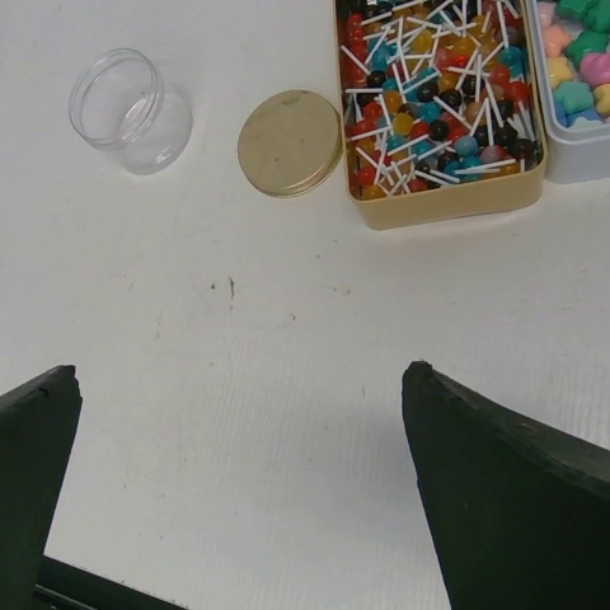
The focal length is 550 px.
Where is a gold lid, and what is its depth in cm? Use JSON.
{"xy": [289, 139], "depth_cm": 41.4}
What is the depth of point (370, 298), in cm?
37.3
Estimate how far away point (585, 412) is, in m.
0.31
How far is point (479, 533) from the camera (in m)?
0.10
